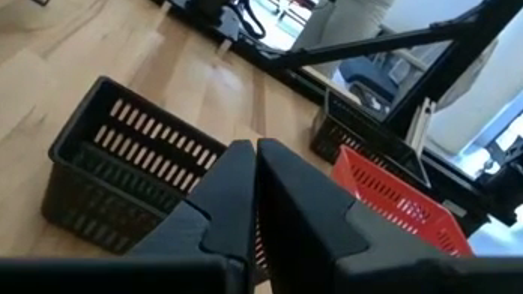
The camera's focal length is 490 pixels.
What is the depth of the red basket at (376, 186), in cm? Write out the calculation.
Actual size ≈ 17.0 cm
Edges: (337, 163), (469, 247)
Size in pixels = sqrt((469 - 337)^2 + (247 - 163)^2) = 156 px
Depth = focal length * actual size / size in pixels = 490 * 17.0 / 156 = 53.4 cm
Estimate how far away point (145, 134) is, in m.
0.373
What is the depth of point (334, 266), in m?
0.058
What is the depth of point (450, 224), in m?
0.538
